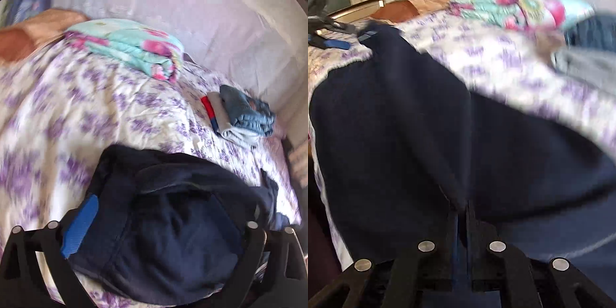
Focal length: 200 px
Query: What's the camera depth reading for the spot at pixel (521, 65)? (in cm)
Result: 37.2 centimetres
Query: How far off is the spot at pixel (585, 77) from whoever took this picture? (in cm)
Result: 27.6 centimetres
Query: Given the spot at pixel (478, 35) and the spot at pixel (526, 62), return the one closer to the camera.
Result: the spot at pixel (526, 62)
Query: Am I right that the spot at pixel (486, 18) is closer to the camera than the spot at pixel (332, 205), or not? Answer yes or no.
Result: no
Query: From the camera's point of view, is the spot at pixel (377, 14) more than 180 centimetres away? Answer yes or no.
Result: no
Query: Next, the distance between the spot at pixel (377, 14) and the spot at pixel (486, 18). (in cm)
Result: 57.1 centimetres
